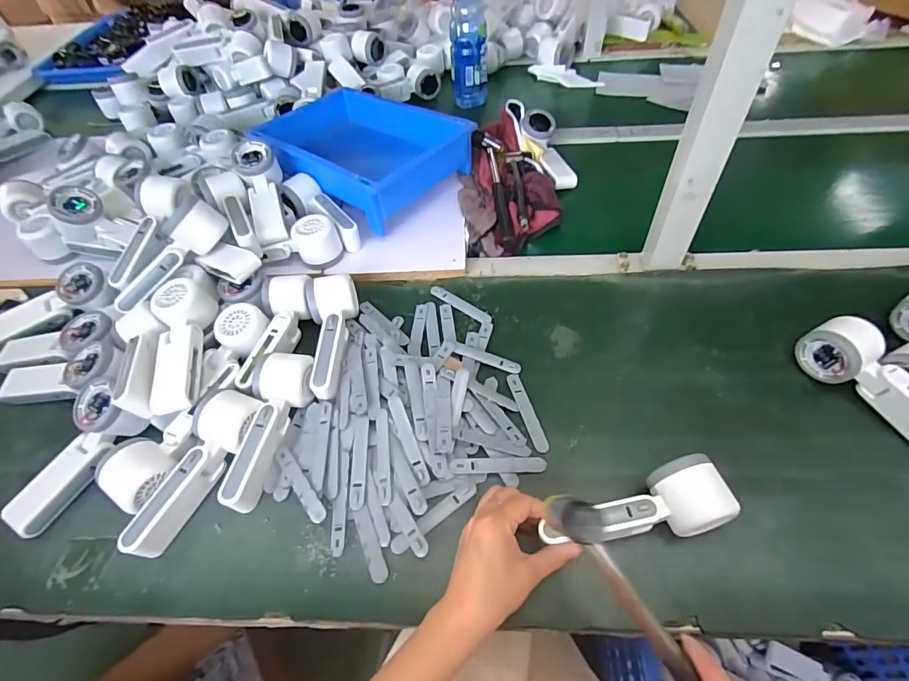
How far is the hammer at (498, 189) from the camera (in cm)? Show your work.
Opposite edges: (476, 129), (512, 242)
Actual span across the view ≈ 18.4 cm
Span in the image = √((512 − 476)² + (242 − 129)²) = 119 px
Focal length ≈ 450 px
Depth = focal length × actual span / span in the image = 450 × 18.4 / 119 = 69.6 cm
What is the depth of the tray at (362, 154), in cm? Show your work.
Opposite edges: (249, 134), (476, 125)
Actual span across the view ≈ 36.4 cm
Span in the image = √((476 − 249)² + (134 − 125)²) = 227 px
Depth = focal length × actual span / span in the image = 450 × 36.4 / 227 = 72.2 cm
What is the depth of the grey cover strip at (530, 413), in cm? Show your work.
Opposite edges: (511, 374), (545, 453)
Actual span across the view ≈ 9.0 cm
Span in the image = √((545 − 511)² + (453 − 374)²) = 86 px
Depth = focal length × actual span / span in the image = 450 × 9.0 / 86 = 47.1 cm
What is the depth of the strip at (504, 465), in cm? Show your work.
Opposite edges: (449, 466), (547, 464)
Actual span across the view ≈ 9.7 cm
Span in the image = √((547 − 449)² + (466 − 464)²) = 98 px
Depth = focal length × actual span / span in the image = 450 × 9.7 / 98 = 44.5 cm
